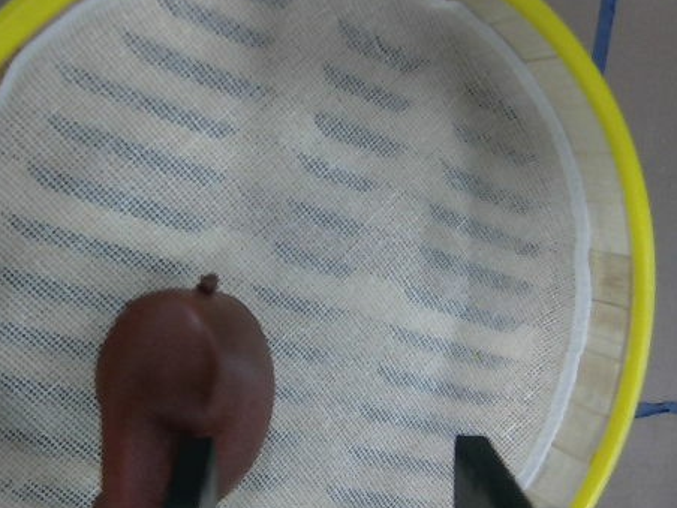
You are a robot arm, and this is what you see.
Prompt: Looking down the gripper's axis, how far ahead of the tips is the bun @ (180, 393)? [millimetres]
Response: around 7 millimetres

Prompt: how do i move the hand so it points straight at the bun @ (180, 393), left/right and up/down
[millimetres]
Response: 36 millimetres to the left, 18 millimetres up

